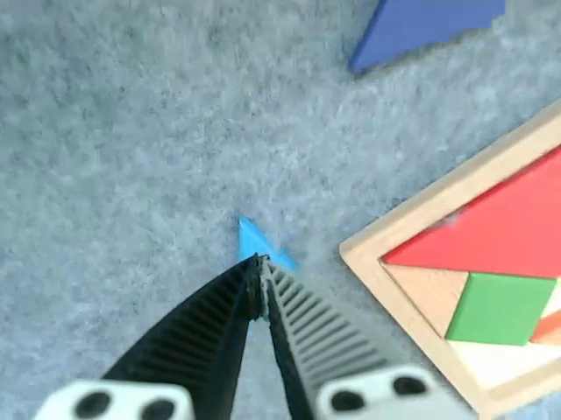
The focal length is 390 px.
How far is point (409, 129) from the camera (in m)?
0.141
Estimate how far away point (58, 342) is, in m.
0.186
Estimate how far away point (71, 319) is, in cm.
18.0
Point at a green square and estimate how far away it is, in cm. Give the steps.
Pixel: (500, 310)
Endpoints: (457, 305), (540, 313)
Apparent span = sqrt((540 - 457)^2 + (313 - 305)^2) = 83 px
Physical span: about 3.5 cm
Depth = focal length * physical span / apparent span = 390 * 3.5 / 83 = 16.4 cm
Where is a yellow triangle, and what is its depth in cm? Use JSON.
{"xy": [435, 290], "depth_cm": 16.0}
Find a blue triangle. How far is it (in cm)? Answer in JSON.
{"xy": [252, 241], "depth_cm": 15.3}
